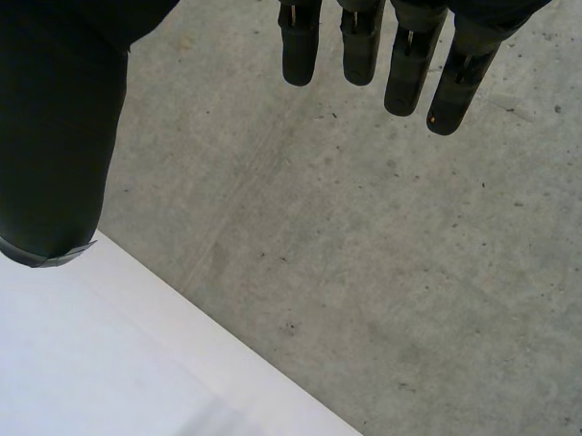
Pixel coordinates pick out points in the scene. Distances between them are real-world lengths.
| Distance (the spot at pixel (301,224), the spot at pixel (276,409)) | 29.3 cm |
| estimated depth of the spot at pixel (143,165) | 74.1 cm |
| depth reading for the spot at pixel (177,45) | 73.1 cm |
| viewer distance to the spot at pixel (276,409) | 54.3 cm |
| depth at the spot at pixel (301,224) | 66.0 cm |
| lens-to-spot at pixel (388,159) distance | 62.8 cm |
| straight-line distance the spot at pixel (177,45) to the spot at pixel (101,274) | 45.3 cm |
